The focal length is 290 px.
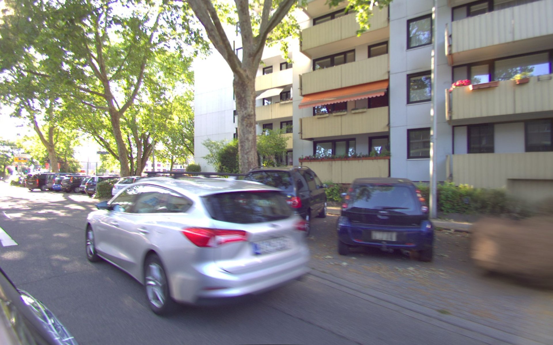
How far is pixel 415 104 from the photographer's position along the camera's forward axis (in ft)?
47.4

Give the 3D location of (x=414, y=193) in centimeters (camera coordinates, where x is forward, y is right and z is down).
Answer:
(525, 261, 39)

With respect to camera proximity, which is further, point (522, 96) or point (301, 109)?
point (301, 109)

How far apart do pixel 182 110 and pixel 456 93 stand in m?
43.1

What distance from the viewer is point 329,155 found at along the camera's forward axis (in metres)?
16.9

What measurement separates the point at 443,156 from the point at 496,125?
2.38 meters

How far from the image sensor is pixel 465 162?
38.8 ft

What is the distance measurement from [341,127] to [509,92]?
25.0ft

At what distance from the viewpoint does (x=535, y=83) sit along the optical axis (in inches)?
419

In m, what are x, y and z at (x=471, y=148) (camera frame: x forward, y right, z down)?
(13.19, 9.16, -1.05)

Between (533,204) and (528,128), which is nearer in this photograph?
(533,204)

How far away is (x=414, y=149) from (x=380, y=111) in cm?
309

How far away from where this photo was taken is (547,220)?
138 inches

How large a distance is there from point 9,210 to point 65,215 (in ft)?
12.2

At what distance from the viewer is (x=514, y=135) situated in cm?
1665

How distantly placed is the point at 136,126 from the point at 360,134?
3360 cm

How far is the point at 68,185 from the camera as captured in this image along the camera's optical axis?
989 inches

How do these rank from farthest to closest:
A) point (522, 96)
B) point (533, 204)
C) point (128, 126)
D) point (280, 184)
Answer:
point (128, 126) → point (522, 96) → point (533, 204) → point (280, 184)

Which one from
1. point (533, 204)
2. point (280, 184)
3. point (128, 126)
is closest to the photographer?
point (280, 184)

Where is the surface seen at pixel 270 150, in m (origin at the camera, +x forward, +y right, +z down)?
(19.08, -0.16, -1.33)

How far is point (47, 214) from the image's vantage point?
1080 centimetres

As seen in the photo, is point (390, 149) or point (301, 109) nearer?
point (390, 149)

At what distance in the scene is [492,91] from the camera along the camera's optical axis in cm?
1134
